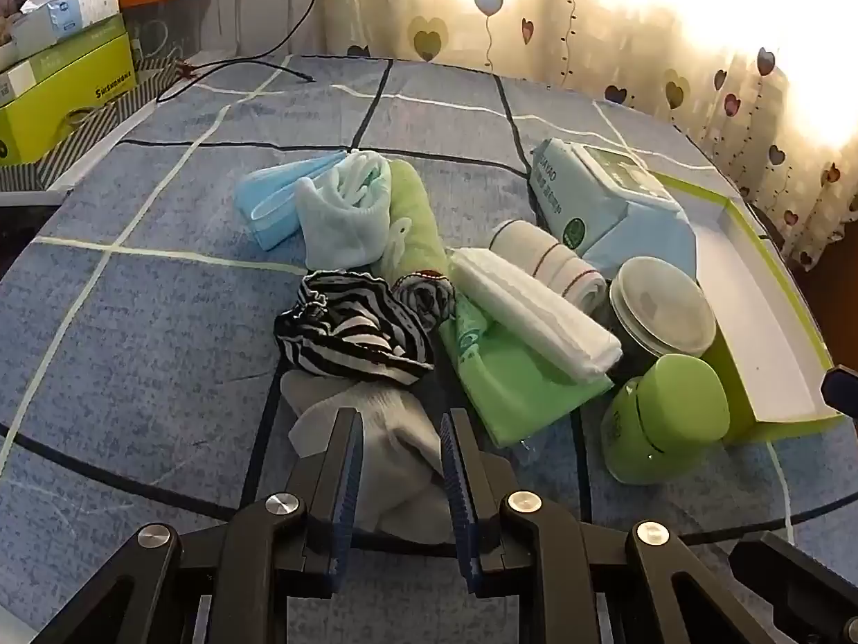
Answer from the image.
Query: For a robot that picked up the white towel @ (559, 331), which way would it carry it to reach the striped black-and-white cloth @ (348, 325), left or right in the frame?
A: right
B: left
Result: B
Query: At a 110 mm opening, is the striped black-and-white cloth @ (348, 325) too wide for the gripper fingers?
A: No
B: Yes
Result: A
